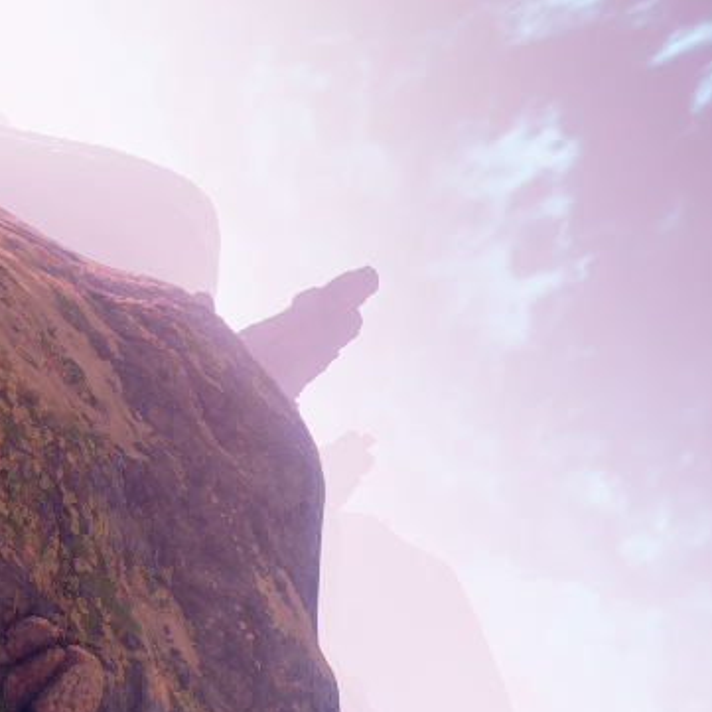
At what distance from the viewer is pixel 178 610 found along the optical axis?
126 feet

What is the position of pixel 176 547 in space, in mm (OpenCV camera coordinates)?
(-12096, 12676, 41470)

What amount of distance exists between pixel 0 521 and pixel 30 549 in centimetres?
201

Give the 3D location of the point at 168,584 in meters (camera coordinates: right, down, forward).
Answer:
(-11.82, 14.19, 38.85)

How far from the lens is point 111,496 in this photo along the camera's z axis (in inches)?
1408

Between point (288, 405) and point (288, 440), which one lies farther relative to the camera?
point (288, 405)

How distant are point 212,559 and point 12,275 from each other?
2296cm

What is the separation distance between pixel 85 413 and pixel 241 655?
60.9 ft

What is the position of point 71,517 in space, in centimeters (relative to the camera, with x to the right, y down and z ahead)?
(-1360, 767, 2943)

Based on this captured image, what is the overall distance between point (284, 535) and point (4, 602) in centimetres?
3540

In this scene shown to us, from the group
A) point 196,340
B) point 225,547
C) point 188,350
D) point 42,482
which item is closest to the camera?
point 42,482

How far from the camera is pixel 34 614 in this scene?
23826 millimetres

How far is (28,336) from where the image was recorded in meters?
35.3

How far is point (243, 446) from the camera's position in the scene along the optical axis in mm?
56736

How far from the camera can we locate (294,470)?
204ft

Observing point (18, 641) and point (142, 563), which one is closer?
point (18, 641)

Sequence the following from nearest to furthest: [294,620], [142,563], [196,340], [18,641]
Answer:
[18,641] → [142,563] → [294,620] → [196,340]

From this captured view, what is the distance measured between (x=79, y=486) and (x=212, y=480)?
58.7 ft

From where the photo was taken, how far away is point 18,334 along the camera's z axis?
34.1m

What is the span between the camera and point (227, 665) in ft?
129

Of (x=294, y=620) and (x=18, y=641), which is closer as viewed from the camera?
(x=18, y=641)

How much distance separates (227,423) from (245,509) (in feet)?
29.0

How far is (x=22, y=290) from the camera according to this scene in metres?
37.6
